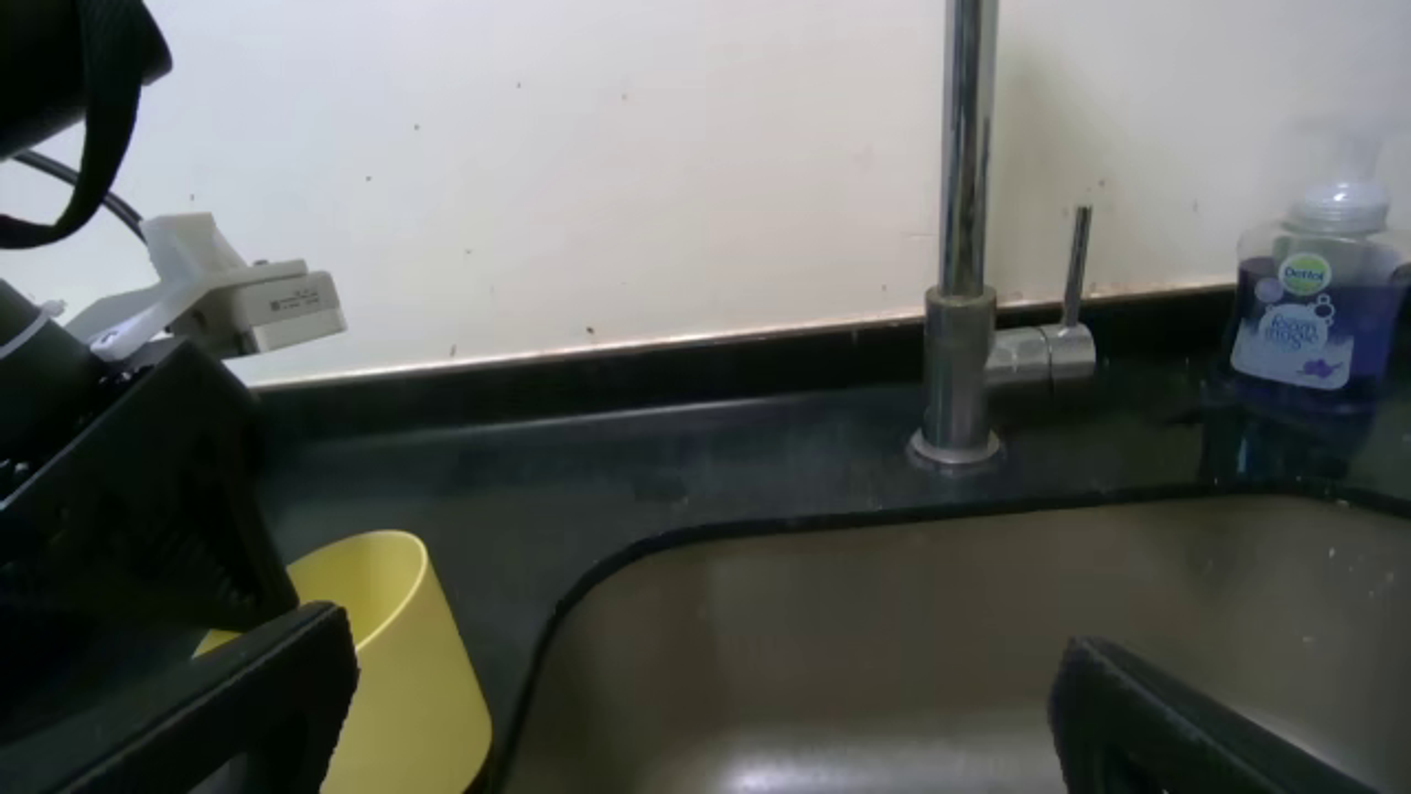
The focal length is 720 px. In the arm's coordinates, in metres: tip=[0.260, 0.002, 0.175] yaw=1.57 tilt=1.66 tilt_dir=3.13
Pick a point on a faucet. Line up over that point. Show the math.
Faucet: pixel (966, 243)
Where the gripper would land: below the image
Gap right in the image ≈ 0.103 m
Gap up in the image ≈ 0.290 m
Image right, in the arm's axes = (cos(yaw), sin(yaw)) = (cos(1.57), sin(1.57)) = (0.001, 1.000)
Image up, in the arm's axes = (-sin(yaw), cos(yaw)) = (-1.000, 0.001)
Move = gap right * image right + gap up * image up = 0.103 * (0.001, 1.000) + 0.290 * (-1.000, 0.001) = (-0.290, 0.103) m
Goal = tip + move = (0.260, 0.002) + (-0.290, 0.103) = (-0.030, 0.105) m
Distance to move = sqrt((-0.290)^2 + 0.103^2) = 0.308 m
Lined up already (within 0.02 m)? 0.308 >= 0.02, so no
